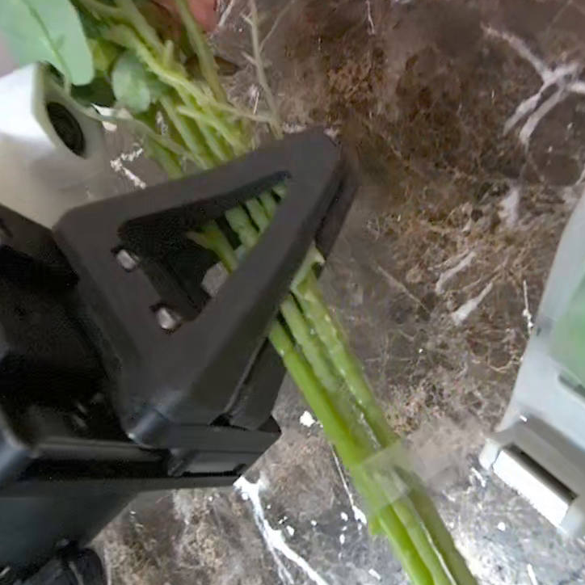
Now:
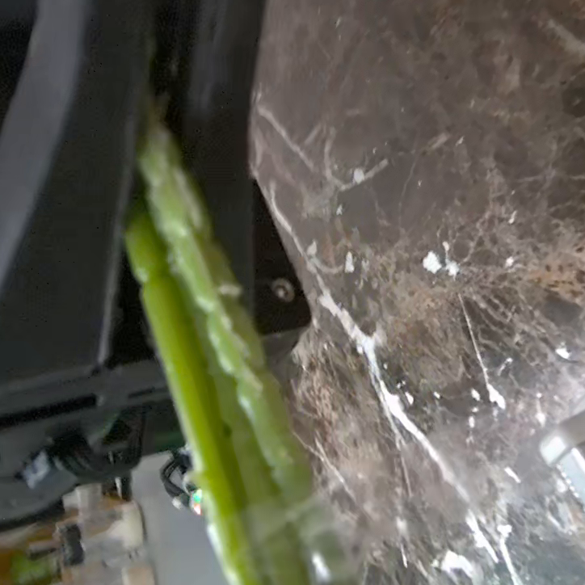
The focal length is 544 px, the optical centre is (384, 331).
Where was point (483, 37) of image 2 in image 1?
[339, 271]
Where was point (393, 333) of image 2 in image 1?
[275, 477]
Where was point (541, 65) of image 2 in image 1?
[376, 291]
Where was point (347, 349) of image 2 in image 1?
[232, 498]
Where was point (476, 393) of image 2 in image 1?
[344, 515]
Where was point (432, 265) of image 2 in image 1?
[307, 421]
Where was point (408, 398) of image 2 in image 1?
[289, 530]
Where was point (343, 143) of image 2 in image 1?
hidden
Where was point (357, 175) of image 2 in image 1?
hidden
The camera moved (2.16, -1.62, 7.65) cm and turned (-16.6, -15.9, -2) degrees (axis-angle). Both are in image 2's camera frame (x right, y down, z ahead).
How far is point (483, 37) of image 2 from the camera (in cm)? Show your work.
Match in image 1: (339, 271)
Lens distortion: small, but non-square pixels can throw off triangulation
Estimated depth ≈ 18.3 cm
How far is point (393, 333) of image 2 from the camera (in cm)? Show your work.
Match in image 1: (275, 477)
Lens distortion: small, but non-square pixels can throw off triangulation
Estimated depth ≈ 24.3 cm
